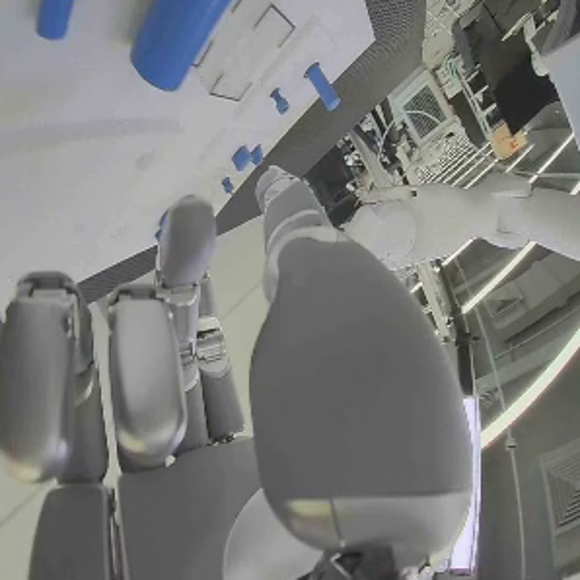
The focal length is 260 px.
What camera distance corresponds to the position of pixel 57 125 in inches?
3.92

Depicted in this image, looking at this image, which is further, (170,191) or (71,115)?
(170,191)

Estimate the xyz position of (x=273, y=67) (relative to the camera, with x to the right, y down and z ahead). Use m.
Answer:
(-0.011, -0.162, 0.206)

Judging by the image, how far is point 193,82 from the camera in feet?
0.52

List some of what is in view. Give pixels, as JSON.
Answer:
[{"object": "cylinder", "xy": [183, 14]}]

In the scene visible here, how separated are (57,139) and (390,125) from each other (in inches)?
32.08

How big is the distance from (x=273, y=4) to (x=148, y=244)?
0.30 meters

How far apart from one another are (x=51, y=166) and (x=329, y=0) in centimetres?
23.9

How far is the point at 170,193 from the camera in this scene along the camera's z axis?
27.6 centimetres

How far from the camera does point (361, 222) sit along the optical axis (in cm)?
44.0

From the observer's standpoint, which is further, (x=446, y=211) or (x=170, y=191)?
(x=446, y=211)

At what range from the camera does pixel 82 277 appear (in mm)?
261

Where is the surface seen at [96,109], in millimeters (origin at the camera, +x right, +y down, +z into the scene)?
(-114, -88, 115)

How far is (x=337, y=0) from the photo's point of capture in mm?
177

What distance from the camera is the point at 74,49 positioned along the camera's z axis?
7.8cm

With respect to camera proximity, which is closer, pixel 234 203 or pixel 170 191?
pixel 170 191

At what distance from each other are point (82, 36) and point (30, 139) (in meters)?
0.06

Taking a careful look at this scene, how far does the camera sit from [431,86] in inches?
79.03
